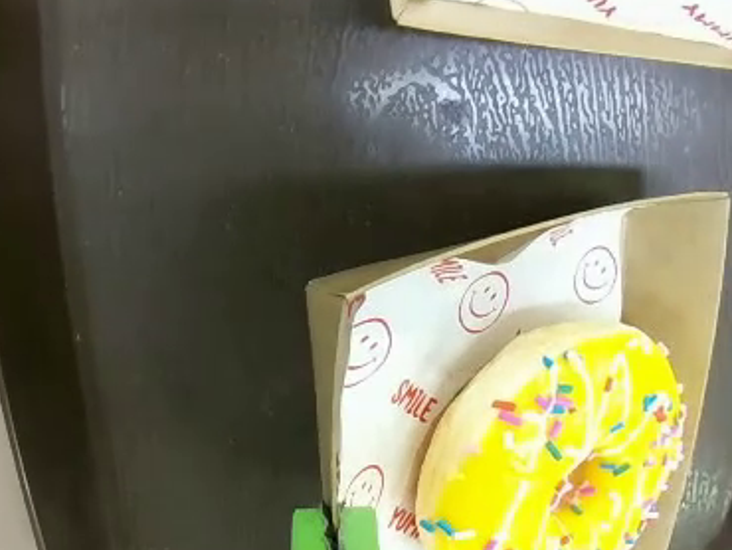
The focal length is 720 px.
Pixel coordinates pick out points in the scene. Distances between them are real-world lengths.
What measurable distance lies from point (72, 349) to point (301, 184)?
0.314 ft

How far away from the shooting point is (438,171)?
0.711 ft

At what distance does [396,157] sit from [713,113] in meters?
0.107

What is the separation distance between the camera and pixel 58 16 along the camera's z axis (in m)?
0.198

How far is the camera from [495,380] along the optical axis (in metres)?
0.167

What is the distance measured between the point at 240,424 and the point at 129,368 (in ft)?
0.139

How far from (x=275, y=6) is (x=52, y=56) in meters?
0.071

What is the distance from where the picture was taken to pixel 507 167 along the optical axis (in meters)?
0.217

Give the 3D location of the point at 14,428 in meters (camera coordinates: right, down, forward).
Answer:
(-0.115, 0.049, 0.212)

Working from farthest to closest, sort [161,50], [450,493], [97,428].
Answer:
[97,428] → [161,50] → [450,493]

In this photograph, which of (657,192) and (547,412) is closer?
(547,412)

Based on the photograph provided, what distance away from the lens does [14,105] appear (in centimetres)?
19.8

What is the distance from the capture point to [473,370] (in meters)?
0.173

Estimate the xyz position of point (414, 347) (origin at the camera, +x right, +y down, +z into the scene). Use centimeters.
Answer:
(1.1, 1.6, 16.1)

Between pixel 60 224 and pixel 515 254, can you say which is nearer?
pixel 515 254

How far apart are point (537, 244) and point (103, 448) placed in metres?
0.166

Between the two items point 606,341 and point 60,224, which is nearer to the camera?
point 606,341

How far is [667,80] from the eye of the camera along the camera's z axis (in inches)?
8.30

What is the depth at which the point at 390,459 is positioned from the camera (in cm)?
16.6

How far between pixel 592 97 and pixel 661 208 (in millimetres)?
42

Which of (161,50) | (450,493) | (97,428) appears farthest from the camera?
(97,428)

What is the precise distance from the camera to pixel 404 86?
0.686ft

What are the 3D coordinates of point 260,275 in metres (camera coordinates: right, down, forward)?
(-0.033, 0.000, 0.224)
